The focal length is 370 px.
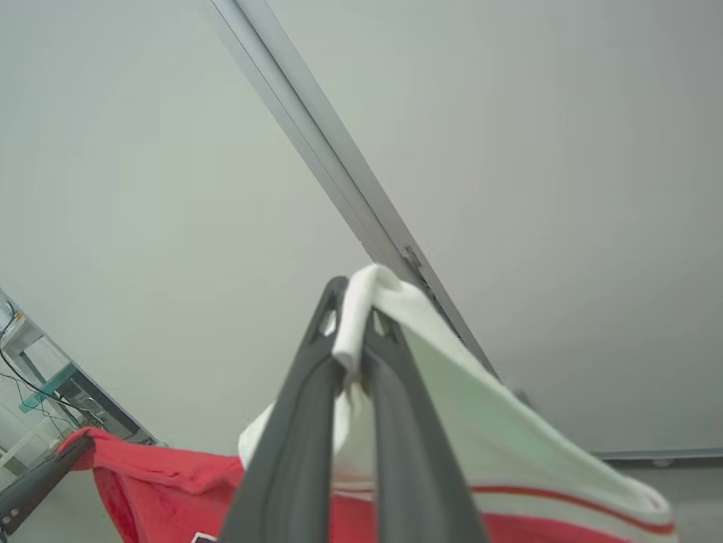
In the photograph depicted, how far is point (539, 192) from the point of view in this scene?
1.307ft

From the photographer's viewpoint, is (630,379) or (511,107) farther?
(630,379)

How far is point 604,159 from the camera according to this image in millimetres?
360

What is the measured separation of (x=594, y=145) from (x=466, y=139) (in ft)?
0.402

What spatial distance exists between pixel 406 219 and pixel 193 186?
32.2 centimetres

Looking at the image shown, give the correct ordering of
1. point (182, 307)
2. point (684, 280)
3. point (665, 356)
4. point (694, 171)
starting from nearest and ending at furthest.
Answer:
1. point (694, 171)
2. point (684, 280)
3. point (665, 356)
4. point (182, 307)

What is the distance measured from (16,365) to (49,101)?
5.459ft

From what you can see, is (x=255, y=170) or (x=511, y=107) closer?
(x=511, y=107)

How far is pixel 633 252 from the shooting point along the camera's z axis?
15.69 inches

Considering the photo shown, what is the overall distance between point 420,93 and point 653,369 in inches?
17.64

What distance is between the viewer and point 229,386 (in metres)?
0.825

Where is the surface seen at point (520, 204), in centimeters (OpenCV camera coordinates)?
(17.7, -7.5, 41.1)

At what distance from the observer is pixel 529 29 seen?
324 mm

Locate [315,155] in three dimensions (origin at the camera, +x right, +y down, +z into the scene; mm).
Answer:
(-57, -145, 461)

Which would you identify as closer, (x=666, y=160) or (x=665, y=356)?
(x=666, y=160)

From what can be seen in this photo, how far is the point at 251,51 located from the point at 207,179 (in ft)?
0.632

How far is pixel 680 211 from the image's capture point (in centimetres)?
36.1

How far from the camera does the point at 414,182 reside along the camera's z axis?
17.34 inches

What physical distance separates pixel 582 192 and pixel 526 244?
0.081 meters

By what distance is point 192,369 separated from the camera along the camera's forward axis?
0.835m

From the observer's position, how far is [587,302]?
1.472 ft

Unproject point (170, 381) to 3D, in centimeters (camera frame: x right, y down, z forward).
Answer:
(-46.7, 27.0, 90.0)

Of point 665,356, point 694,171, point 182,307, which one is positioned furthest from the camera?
point 182,307
